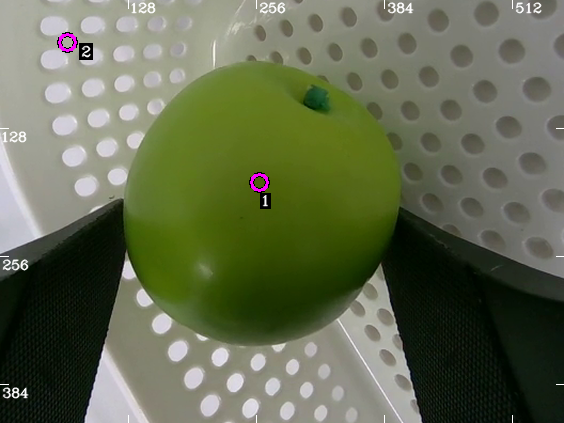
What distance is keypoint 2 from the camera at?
~141 mm
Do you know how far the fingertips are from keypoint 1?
~49 mm
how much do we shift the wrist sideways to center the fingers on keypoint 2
left 62 mm
